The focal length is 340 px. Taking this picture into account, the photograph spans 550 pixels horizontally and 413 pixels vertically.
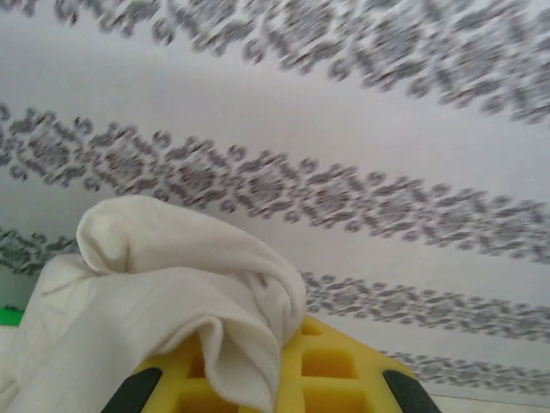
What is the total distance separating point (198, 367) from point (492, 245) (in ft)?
1.167

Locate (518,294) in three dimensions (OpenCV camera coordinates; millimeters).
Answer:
(285, 97, 381)

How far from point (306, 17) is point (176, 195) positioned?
175mm

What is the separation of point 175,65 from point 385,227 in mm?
228

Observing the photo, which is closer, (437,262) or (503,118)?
(503,118)

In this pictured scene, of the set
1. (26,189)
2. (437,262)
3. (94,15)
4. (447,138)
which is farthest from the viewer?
(437,262)

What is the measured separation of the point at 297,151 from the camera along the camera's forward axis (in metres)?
0.272

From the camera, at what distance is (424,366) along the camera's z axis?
48.3cm

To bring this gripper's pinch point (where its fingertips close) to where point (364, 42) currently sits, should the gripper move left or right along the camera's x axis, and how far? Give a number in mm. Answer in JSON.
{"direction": "right", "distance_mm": 62}

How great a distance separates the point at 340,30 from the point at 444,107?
0.097 meters

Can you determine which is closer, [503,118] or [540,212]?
[503,118]

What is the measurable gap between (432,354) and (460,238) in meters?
0.220

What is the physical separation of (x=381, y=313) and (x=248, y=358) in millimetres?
377

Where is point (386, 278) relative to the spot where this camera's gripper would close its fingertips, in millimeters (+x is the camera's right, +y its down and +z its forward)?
(126, 41, 273)

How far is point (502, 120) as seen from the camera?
253 millimetres

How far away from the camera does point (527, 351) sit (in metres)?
0.455

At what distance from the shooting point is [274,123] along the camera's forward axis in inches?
10.12

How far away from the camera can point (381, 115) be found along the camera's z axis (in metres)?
0.252

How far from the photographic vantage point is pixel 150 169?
11.16 inches

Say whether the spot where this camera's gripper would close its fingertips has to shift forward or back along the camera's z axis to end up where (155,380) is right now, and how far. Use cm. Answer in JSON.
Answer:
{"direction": "back", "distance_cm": 3.3}

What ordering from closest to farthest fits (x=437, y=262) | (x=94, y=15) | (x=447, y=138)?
(x=94, y=15) → (x=447, y=138) → (x=437, y=262)

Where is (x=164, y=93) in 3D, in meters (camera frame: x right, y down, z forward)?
(-0.076, -0.084, 0.243)

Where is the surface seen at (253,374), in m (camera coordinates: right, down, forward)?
(-0.003, 0.031, 0.063)

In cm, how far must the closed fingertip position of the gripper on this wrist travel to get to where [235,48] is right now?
19.3

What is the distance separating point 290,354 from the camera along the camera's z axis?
71mm

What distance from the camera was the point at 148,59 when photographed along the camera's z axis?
0.749 ft

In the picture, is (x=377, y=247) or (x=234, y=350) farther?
(x=377, y=247)
